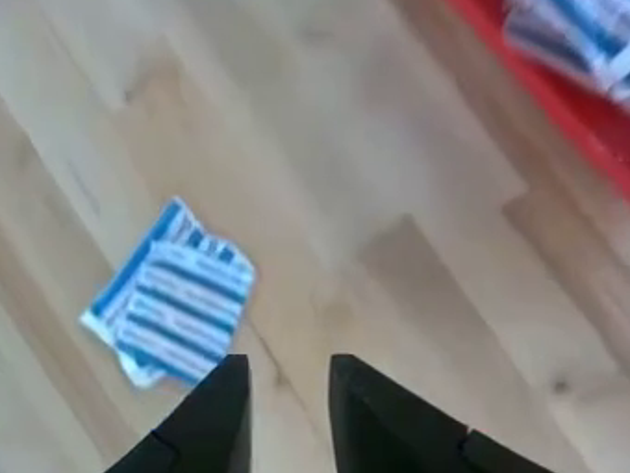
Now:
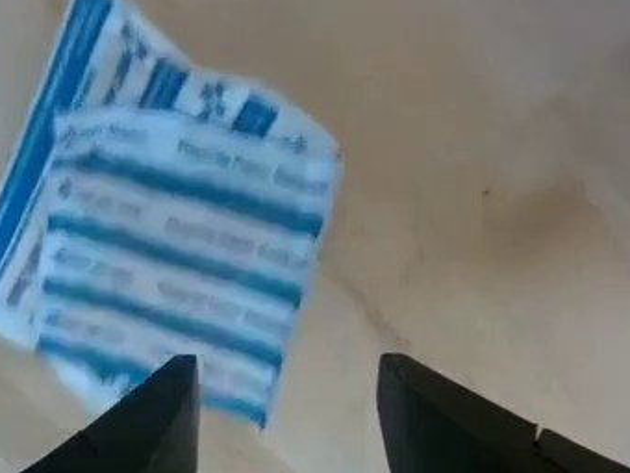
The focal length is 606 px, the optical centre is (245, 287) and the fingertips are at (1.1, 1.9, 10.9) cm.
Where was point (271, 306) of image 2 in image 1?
[221, 334]
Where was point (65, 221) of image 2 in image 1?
[143, 287]
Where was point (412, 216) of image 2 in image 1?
[282, 302]
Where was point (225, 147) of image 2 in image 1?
[214, 265]
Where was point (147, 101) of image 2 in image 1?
[188, 243]
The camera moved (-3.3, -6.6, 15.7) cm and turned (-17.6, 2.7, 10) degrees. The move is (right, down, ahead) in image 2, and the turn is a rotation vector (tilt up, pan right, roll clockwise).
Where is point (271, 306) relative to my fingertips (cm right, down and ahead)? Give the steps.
Match in image 1: (221, 334)
Lens distortion: small
Without the rotation = (221, 334) rotated by (17.6, -2.7, -10) degrees = (184, 152)
Parallax in y = 152 - 306 = -154 px
Pixels from centre = 152 - 287 = -135 px
Depth = (focal length * move down - pixels from centre * move ahead) / parallax = (606 * (-6.6) - (-135) * 15.7) / (-154) = (-3999.6 - (-2119.5)) / (-154) = -1880.1 / (-154) = 12.2 cm
Right of the camera = (x - centre x) * depth / focal length = (271 - 245) * 12.2 / 606 = 0.5 cm
Down from the camera = (y - centre y) * depth / focal length = (306 - 287) * 12.2 / 606 = 0.4 cm
From the fingertips = (right, down, depth) - fingertips = (0.5, 0.4, 12.2) - (1.1, 1.9, 10.9) = (-0.6, -1.5, 1.3) cm
Would closing now pinch that exact spot? no
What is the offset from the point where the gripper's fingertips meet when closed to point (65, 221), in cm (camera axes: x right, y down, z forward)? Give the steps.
Match in image 1: (143, 287)
Lens distortion: small
Without the rotation = (143, 287) rotated by (17.6, -2.7, -10) degrees = (93, 117)
Parallax in y = 117 - 221 = -104 px
Pixels from centre = 117 - 287 = -170 px
Depth = (focal length * move down - pixels from centre * move ahead) / parallax = (606 * (-6.6) - (-170) * 15.7) / (-104) = (-3999.6 - (-2669)) / (-104) = -1330.6 / (-104) = 12.8 cm
Right of the camera = (x - centre x) * depth / focal length = (65 - 245) * 12.8 / 606 = -3.8 cm
Down from the camera = (y - centre y) * depth / focal length = (221 - 287) * 12.8 / 606 = -1.4 cm
From the fingertips = (right, down, depth) - fingertips = (-3.8, -1.4, 12.8) - (1.1, 1.9, 10.9) = (-4.9, -3.3, 1.9) cm
Would closing now pinch that exact spot? no
